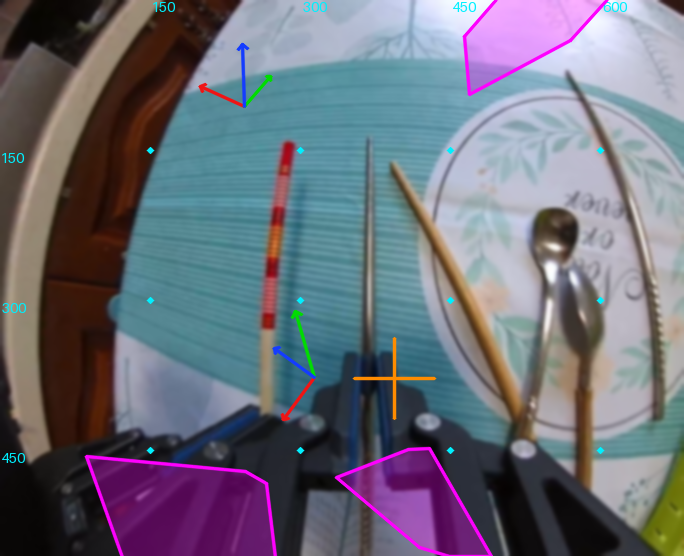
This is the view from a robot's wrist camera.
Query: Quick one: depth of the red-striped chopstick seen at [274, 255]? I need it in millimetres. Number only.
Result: 136
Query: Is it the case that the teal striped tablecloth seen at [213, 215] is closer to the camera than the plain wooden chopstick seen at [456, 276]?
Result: no
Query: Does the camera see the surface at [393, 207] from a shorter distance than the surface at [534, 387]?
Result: no
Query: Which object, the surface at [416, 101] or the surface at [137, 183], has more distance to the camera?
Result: surface at [137, 183]
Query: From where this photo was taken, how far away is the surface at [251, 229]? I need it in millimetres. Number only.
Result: 188
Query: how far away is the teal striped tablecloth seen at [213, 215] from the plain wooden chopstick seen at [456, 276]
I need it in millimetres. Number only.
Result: 161
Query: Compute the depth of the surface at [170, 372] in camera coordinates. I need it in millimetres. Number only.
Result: 199
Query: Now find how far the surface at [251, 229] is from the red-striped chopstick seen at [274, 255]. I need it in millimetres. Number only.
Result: 62
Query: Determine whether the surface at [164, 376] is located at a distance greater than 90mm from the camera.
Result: yes
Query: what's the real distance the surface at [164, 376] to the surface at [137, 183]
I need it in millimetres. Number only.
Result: 268
